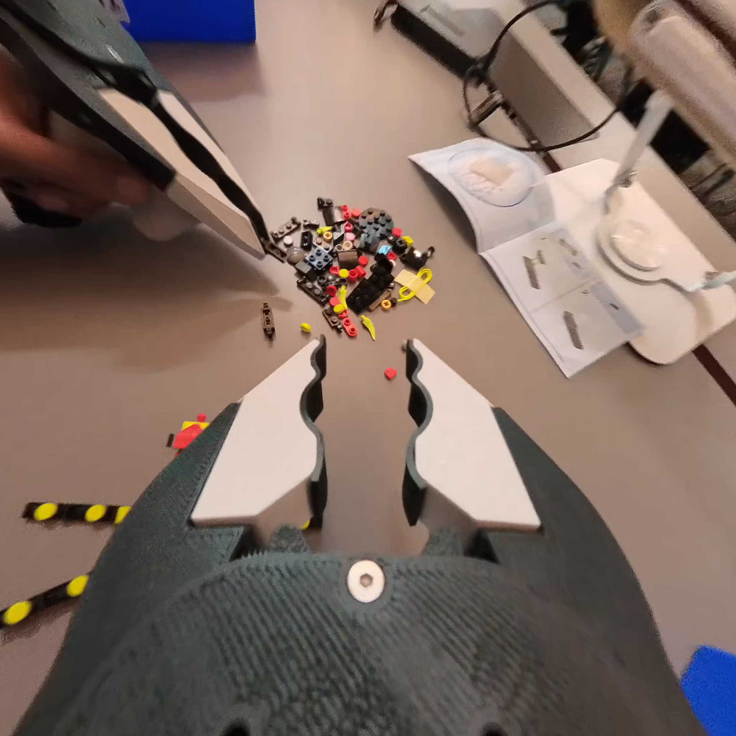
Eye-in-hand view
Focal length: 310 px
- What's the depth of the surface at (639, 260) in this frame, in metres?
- 0.307 metres
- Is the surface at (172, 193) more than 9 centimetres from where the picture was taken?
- yes
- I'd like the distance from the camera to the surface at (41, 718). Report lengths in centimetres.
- 4.0 centimetres
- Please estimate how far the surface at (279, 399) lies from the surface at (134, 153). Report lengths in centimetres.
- 15.8 centimetres
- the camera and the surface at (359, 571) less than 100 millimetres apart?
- yes
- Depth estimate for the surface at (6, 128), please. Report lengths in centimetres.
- 15.3 centimetres
